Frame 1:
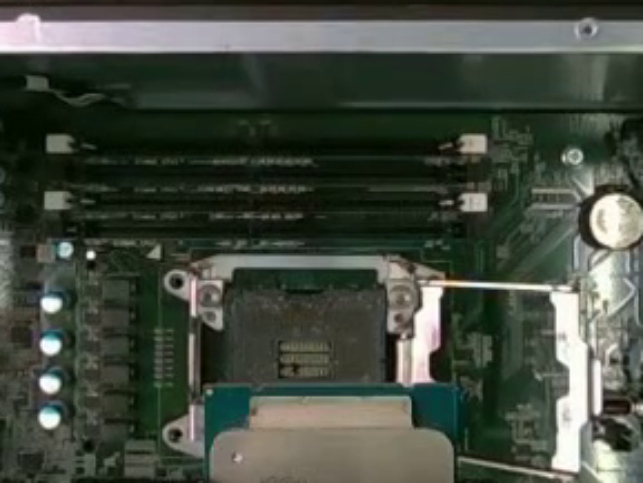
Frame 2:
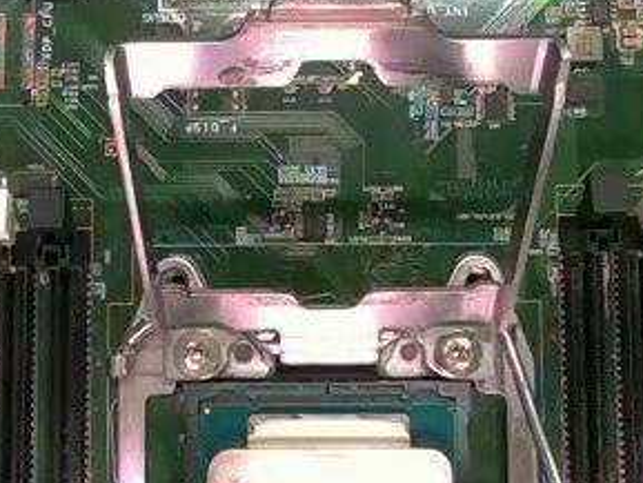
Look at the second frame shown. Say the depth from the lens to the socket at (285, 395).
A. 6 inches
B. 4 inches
A.

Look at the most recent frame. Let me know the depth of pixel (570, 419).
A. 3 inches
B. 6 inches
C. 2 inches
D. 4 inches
B.

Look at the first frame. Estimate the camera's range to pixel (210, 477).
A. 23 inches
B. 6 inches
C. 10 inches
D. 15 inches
B.

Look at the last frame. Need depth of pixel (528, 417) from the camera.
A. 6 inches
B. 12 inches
A.

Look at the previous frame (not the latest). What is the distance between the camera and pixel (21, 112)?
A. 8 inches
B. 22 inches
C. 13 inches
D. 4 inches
C.

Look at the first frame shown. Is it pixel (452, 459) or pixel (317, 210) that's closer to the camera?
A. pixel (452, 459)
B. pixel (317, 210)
A.

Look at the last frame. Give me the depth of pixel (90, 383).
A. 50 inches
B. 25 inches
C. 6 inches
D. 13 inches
C.

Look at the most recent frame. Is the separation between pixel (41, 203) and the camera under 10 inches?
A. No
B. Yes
B.

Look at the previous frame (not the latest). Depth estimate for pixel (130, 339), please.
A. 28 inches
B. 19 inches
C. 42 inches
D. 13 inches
D.

